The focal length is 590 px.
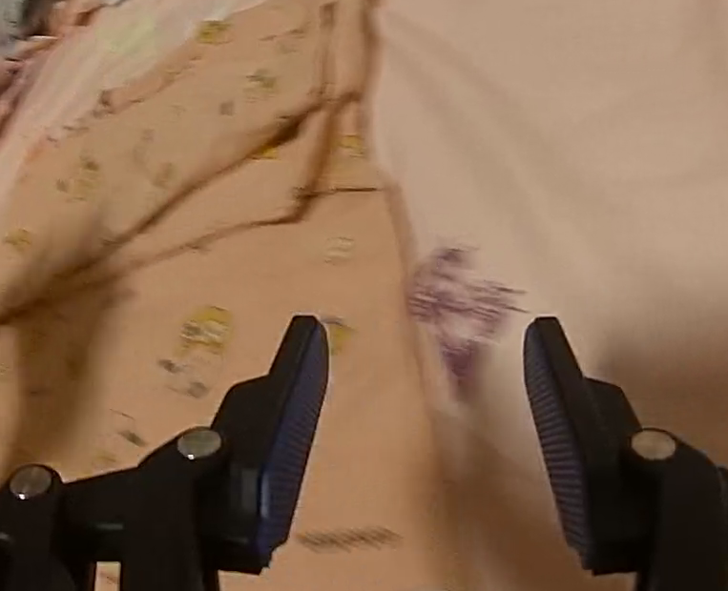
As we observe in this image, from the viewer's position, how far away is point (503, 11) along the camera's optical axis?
0.25 meters

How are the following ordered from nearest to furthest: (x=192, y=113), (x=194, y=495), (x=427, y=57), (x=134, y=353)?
1. (x=194, y=495)
2. (x=427, y=57)
3. (x=134, y=353)
4. (x=192, y=113)

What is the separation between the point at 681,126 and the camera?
185 millimetres

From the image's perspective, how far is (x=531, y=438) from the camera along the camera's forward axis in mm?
184

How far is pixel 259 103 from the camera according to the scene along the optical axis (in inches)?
12.45

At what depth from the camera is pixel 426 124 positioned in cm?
25.0

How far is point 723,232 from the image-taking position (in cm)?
16.8

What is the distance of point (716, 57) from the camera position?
18.3 cm

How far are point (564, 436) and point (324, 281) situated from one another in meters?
0.17

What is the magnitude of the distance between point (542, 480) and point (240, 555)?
0.432 ft

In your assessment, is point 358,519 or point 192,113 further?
point 192,113

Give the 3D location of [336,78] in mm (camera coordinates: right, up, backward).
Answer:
(-16, 111, -287)

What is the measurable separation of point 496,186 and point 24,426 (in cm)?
33.5

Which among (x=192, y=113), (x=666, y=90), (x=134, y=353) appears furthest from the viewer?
(x=192, y=113)

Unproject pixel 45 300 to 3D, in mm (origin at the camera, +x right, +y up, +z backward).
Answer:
(-225, -13, -371)

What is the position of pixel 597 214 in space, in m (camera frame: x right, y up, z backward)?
(0.083, 0.027, -0.195)

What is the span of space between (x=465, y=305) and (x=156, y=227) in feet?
0.65

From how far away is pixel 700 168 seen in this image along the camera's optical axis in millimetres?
178

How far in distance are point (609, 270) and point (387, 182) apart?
10.5 centimetres

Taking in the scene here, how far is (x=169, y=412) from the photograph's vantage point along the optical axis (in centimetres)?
26.7

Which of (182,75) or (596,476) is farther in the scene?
(182,75)

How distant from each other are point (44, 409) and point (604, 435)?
351 mm

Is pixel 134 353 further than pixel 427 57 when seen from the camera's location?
Yes
